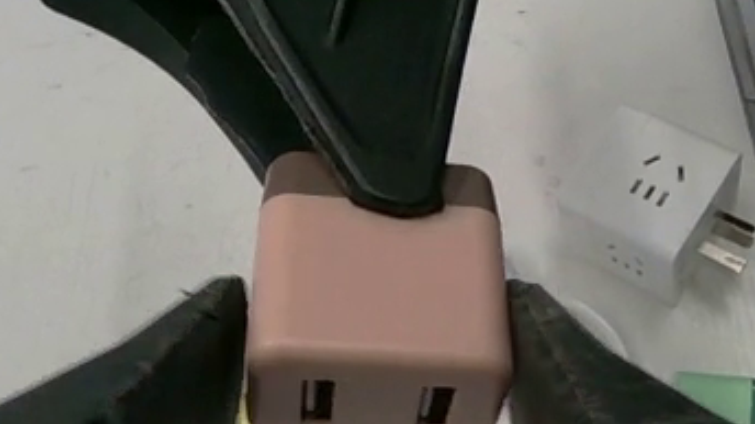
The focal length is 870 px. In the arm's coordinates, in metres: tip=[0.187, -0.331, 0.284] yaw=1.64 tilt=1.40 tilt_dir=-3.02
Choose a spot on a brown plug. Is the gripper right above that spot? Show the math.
Brown plug: pixel (378, 315)
Where the gripper would land: (371, 300)
Gap right in the picture ≈ 0.007 m
Gap up in the picture ≈ -0.011 m
Picture right, in the arm's axes = (cos(yaw), sin(yaw)) = (cos(1.64), sin(1.64)) = (-0.069, 0.998)
Picture up, in the arm's axes = (-sin(yaw), cos(yaw)) = (-0.998, -0.069)
Move = gap right × picture right + gap up × picture up = 0.007 × (-0.069, 0.998) + (-0.011) × (-0.998, -0.069) = (0.010, 0.008) m
New position = tip + move = (0.187, -0.331) + (0.010, 0.008) = (0.197, -0.323) m
Length of the move = √(0.010² + 0.008²) = 0.013 m
Lined up (within 0.02 m)? 0.013 < 0.02, so yes
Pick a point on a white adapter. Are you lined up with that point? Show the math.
White adapter: pixel (646, 201)
Where the gripper would land: (371, 300)
Gap right in the picture ≈ 0.053 m
Gap up in the picture ≈ 0.124 m
Picture right, in the arm's axes = (cos(yaw), sin(yaw)) = (cos(1.64), sin(1.64)) = (-0.069, 0.998)
Picture up, in the arm's axes = (-sin(yaw), cos(yaw)) = (-0.998, -0.069)
Move = gap right × picture right + gap up × picture up = 0.053 × (-0.069, 0.998) + 0.124 × (-0.998, -0.069) = (-0.127, 0.044) m
New position = tip + move = (0.187, -0.331) + (-0.127, 0.044) = (0.060, -0.287) m
Length of the move = √((-0.127)² + 0.044²) = 0.134 m
Lined up (within 0.02 m)? 0.134 ≥ 0.02, so no
